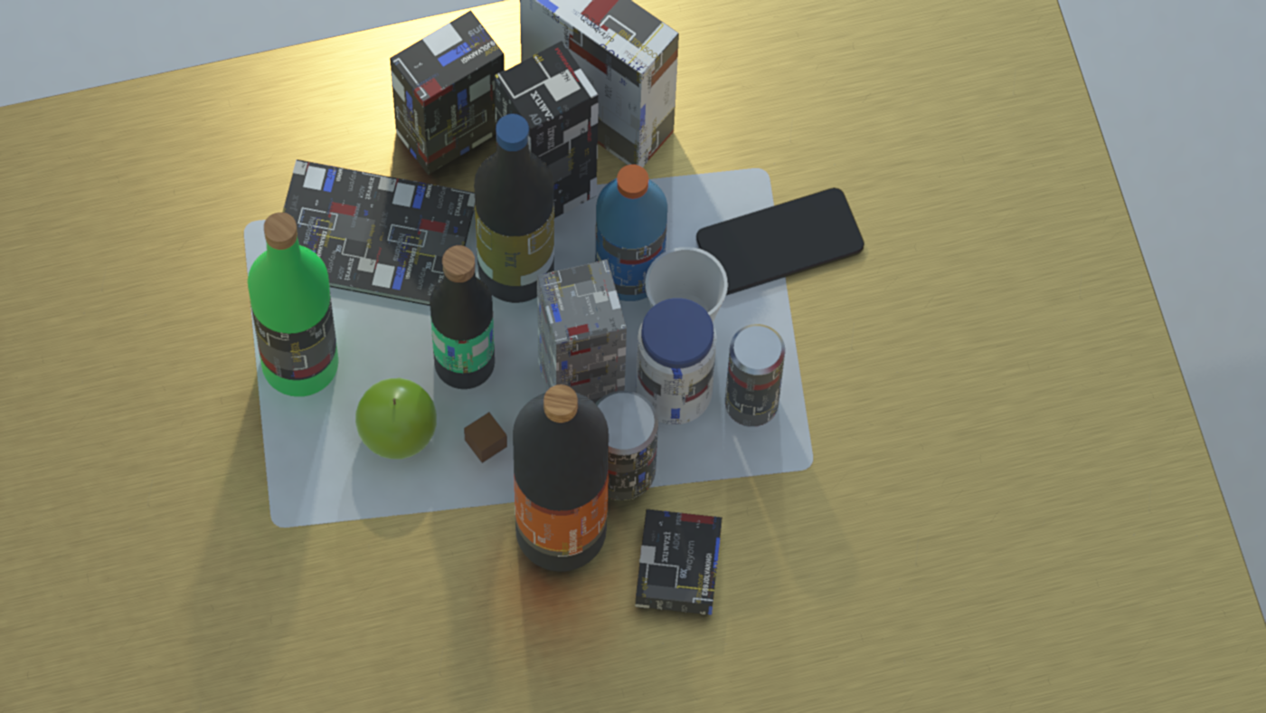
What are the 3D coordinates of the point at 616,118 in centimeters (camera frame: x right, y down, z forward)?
(-1.7, -23.5, 393.3)

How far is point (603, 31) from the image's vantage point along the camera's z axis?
3.832 meters

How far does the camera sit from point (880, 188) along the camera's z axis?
157.44 inches

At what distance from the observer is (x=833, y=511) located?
3855 mm

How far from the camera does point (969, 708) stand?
3.775 m

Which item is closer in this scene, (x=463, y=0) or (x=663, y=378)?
(x=663, y=378)

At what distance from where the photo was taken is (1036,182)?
4.005 m

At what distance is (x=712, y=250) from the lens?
3958mm

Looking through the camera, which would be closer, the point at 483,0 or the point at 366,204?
the point at 366,204

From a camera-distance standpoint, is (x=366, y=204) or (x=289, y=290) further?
(x=366, y=204)

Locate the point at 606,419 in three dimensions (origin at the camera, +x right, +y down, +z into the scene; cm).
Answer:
(-2.5, 5.9, 375.7)

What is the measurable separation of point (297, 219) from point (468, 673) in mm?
505

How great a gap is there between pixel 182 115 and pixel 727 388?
635 mm

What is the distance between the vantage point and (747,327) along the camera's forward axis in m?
3.785

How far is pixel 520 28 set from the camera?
3.920 m

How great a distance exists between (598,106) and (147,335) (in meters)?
0.498

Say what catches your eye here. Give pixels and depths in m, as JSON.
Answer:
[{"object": "bottle", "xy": [514, 215], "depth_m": 3.767}]

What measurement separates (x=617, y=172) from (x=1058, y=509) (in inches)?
22.10
